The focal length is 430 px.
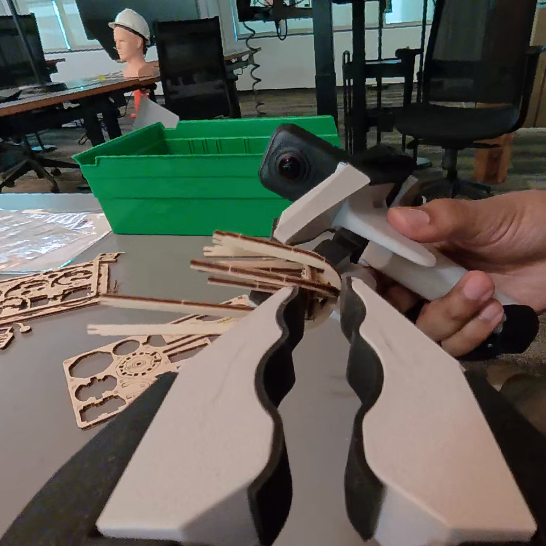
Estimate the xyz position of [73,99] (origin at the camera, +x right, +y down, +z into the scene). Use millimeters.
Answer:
(-1007, -869, 2508)

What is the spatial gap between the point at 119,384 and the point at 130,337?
62mm

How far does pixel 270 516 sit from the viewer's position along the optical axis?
0.226 feet

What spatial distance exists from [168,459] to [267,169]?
25.4cm

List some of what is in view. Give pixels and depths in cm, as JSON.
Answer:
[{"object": "green bin", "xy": [193, 180], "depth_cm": 53.3}, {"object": "grey table", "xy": [26, 426], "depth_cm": 30.6}]

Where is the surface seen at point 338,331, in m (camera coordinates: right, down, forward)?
(0.056, 0.051, 0.357)

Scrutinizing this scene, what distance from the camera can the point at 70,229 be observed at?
651mm

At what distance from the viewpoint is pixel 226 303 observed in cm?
41.6

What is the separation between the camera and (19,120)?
2.39 m

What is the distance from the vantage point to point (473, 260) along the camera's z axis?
237 mm

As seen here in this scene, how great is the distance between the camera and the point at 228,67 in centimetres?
456.3

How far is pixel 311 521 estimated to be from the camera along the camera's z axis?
211mm

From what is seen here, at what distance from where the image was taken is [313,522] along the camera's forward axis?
210 millimetres
